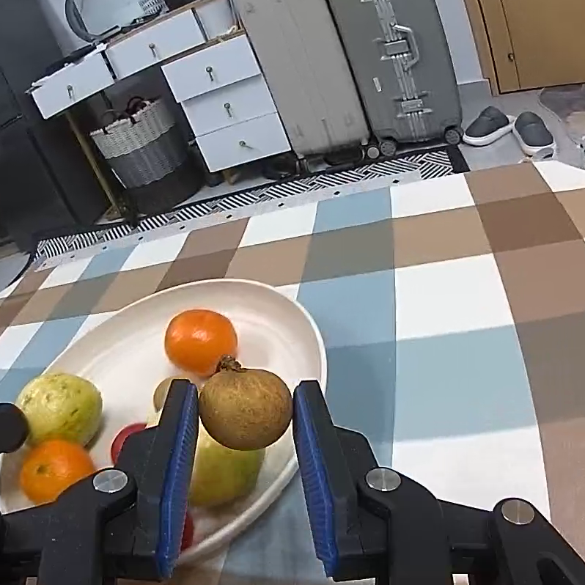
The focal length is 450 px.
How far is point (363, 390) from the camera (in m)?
0.23
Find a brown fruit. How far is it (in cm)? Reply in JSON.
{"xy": [244, 406], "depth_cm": 11.9}
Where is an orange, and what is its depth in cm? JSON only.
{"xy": [57, 462], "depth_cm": 20.7}
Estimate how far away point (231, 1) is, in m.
1.61
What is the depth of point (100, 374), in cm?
31.2
